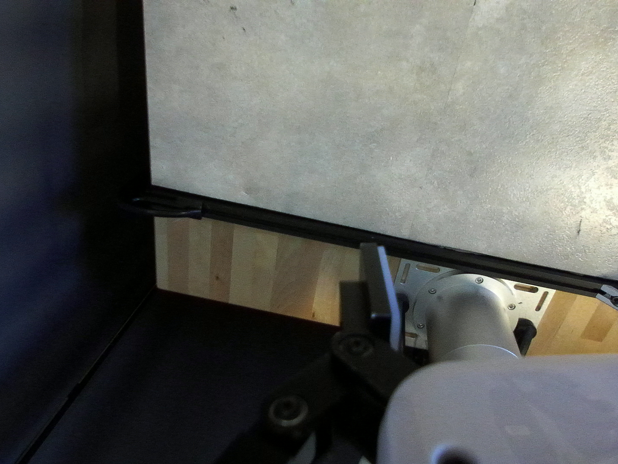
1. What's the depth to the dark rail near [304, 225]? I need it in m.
0.522 m
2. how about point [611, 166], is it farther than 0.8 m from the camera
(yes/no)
no
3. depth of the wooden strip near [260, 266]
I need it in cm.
57.9 cm
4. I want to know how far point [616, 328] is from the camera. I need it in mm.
536 mm
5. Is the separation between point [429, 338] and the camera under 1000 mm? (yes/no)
yes
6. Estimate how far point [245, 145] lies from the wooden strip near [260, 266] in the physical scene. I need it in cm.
16.2 cm
